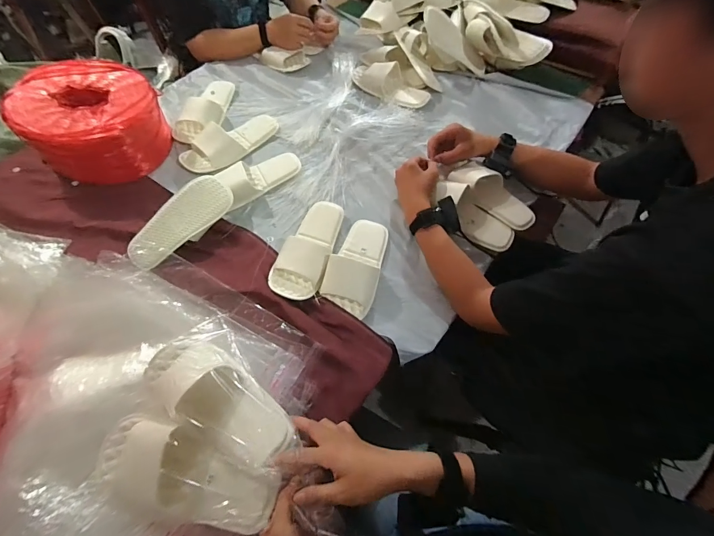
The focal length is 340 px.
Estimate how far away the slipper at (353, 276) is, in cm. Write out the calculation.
Edge pixels: (369, 220), (342, 308)
Real span parallel to the image plane ≈ 17.4 cm
Apparent span = √((369 − 342)² + (308 − 220)²) = 92 px
Depth = focal length × real span ÷ apparent span = 340 × 17.4 ÷ 92 = 64.3 cm
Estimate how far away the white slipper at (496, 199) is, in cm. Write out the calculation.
Edge pixels: (456, 163), (529, 227)
Real span parallel to the image plane ≈ 20.6 cm
Apparent span = √((529 − 456)² + (227 − 163)²) = 97 px
Depth = focal length × real span ÷ apparent span = 340 × 20.6 ÷ 97 = 72.2 cm
